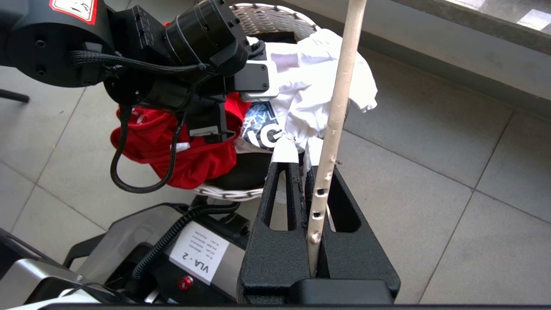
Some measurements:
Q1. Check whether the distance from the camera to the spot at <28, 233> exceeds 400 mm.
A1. Yep

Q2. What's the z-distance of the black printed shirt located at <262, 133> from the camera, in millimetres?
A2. About 468 mm

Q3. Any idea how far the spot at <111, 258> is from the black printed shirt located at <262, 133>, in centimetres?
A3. About 43.9 cm

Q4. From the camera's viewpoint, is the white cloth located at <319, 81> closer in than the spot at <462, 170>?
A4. Yep

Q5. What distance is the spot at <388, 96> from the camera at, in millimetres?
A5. About 761 mm

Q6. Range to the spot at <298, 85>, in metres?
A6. About 0.448 m

